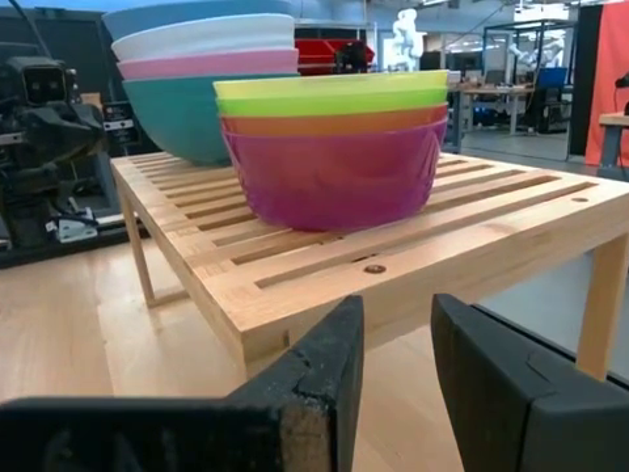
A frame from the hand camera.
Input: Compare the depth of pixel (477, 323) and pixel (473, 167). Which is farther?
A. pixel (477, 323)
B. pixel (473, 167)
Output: B.
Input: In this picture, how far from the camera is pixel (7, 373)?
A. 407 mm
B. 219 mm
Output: A.
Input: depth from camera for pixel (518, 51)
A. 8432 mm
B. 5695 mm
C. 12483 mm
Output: B.
